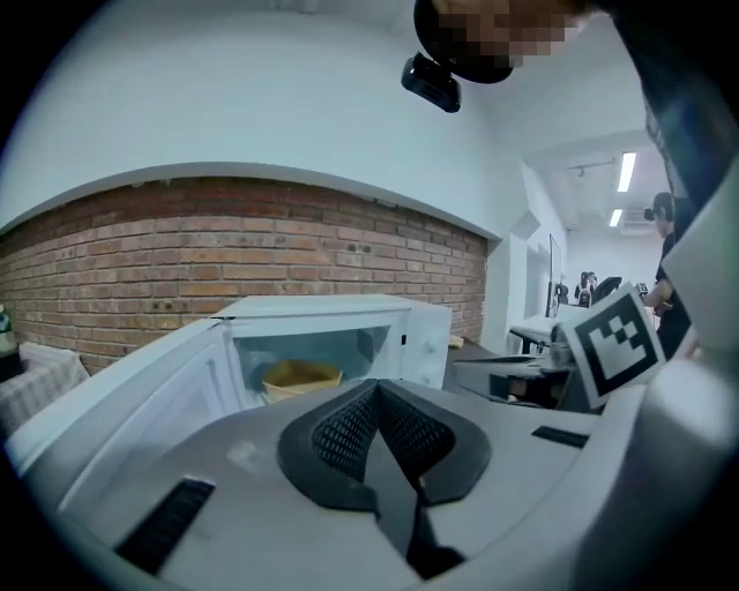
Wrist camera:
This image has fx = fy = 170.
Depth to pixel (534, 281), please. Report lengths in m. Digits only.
1.513
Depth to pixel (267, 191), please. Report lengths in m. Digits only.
0.537
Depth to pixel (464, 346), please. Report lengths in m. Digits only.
0.788
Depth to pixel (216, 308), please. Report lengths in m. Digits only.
0.499
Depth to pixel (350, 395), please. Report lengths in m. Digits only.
0.088
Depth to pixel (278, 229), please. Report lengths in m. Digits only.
0.579
